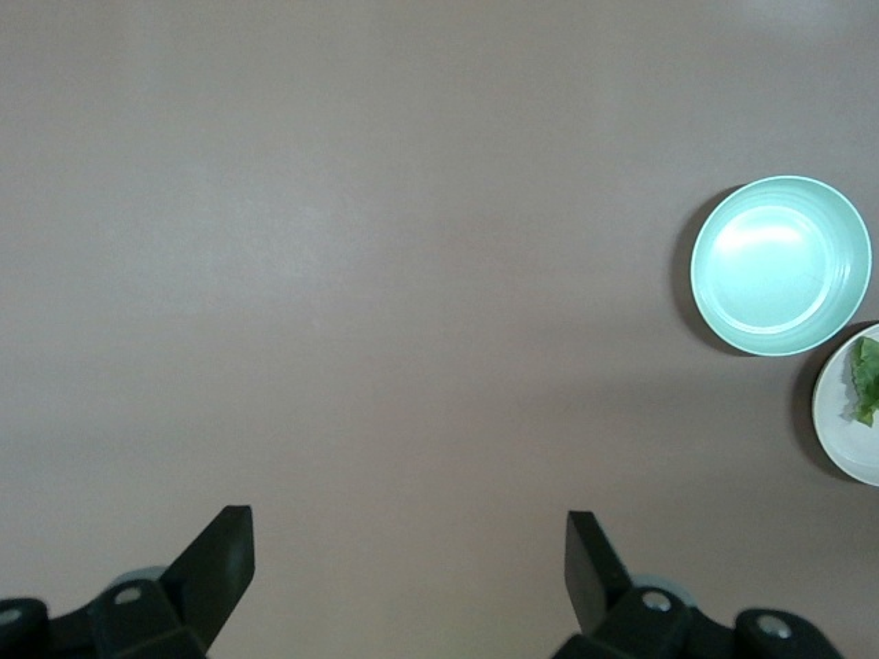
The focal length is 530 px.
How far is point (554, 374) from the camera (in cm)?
62.8
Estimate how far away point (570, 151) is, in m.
0.597
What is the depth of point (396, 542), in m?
0.656
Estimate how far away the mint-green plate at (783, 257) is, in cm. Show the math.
True size ≈ 19.8 cm
Opposite edges: (781, 176), (781, 354)
Size in the image = 354 − 176 = 178 px
Distance = focal length × true size / size in the image = 530 × 19.8 / 178 = 59.0 cm
